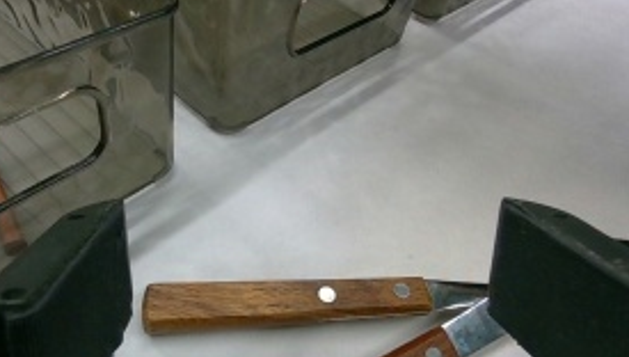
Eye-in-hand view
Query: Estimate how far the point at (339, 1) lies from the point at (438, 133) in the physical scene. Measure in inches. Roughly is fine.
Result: Around 5 in, point to point.
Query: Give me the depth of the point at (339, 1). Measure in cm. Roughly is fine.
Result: Close to 33 cm.
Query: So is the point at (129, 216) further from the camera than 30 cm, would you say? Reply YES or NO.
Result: NO
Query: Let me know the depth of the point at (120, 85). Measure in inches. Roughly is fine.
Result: 6 in or so.
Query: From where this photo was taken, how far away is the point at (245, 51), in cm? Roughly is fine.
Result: Somewhere near 20 cm.
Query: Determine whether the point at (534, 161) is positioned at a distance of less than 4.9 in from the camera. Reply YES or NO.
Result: NO
